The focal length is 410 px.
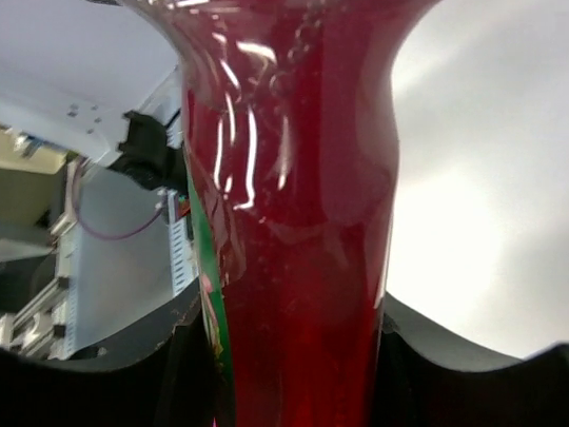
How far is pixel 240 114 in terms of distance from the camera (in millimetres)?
65

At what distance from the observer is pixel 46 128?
488 millimetres

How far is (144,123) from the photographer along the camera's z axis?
0.56 m

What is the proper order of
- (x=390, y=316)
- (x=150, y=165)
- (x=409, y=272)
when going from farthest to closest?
1. (x=150, y=165)
2. (x=409, y=272)
3. (x=390, y=316)

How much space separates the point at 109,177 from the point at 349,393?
940 millimetres

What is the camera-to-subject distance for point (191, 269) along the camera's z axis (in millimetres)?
610

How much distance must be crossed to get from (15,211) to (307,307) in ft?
9.26

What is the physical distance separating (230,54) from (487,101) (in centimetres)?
37.6

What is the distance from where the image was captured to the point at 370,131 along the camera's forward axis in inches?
2.61

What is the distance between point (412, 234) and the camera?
388 mm

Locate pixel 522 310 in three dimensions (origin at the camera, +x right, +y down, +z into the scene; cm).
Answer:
(18.2, 7.4, 30.8)

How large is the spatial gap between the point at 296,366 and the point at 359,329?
13 millimetres

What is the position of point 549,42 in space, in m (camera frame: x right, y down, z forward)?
(0.229, -0.147, 0.351)

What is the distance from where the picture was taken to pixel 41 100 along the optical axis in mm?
477

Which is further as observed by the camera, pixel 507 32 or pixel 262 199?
pixel 507 32

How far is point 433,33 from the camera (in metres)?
0.44

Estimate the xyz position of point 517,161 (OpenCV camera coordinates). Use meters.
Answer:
(0.196, -0.043, 0.341)

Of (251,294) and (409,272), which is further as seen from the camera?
(409,272)

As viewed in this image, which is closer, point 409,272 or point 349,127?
point 349,127

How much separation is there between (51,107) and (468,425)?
1.781 ft

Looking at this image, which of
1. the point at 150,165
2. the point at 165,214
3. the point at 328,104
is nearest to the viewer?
the point at 328,104

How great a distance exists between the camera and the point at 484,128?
1.213ft

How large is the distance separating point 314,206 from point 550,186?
32.6cm
